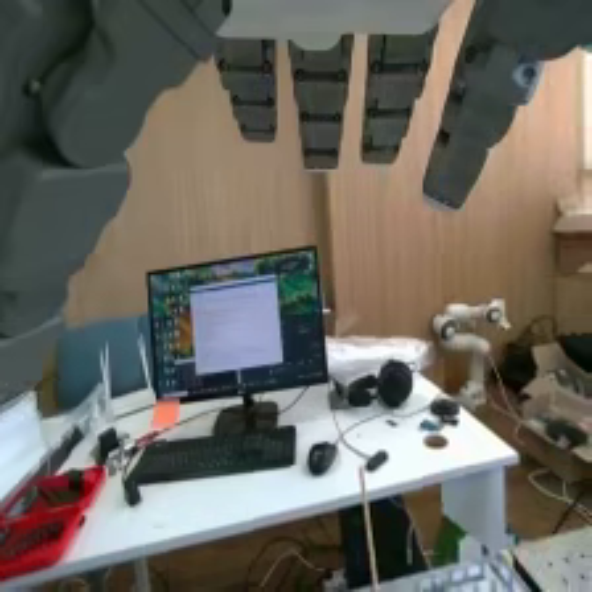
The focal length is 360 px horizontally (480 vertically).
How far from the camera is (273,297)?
1123mm

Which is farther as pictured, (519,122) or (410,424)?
(519,122)

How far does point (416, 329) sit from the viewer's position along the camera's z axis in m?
2.78

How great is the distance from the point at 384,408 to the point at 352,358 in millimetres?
155

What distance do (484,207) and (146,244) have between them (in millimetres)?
2593

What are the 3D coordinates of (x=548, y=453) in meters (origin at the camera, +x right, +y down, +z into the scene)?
(1.365, 0.656, 1.970)

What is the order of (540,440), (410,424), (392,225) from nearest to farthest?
(410,424)
(540,440)
(392,225)

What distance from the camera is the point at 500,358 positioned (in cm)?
296.4

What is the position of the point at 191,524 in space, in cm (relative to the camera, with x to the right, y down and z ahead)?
(-23.2, 37.2, 77.3)

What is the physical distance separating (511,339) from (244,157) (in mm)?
2408

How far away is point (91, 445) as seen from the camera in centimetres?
113.5

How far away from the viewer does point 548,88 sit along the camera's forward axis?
286.4 cm

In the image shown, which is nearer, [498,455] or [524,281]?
[498,455]

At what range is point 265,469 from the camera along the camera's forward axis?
919 mm

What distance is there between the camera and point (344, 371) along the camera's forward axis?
1.19m

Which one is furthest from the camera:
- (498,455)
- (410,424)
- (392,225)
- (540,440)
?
(392,225)

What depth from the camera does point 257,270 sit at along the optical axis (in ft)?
3.70

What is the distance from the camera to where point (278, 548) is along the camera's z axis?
1743 millimetres

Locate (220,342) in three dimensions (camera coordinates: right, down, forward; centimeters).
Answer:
(-24.5, 11.1, 112.5)

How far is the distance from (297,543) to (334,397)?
0.86 metres

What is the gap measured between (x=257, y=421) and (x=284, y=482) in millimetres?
279

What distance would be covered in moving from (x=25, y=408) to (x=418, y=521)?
5.564ft
